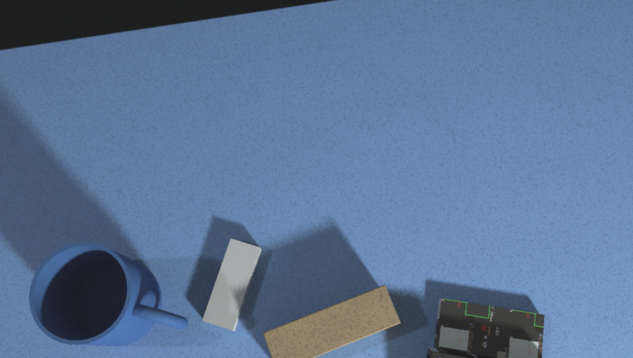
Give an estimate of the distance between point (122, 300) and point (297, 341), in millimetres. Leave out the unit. 163
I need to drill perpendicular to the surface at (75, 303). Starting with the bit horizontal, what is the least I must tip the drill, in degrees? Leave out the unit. 1
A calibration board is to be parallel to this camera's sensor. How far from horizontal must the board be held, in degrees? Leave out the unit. 15
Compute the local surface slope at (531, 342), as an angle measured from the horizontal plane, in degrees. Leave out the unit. 0
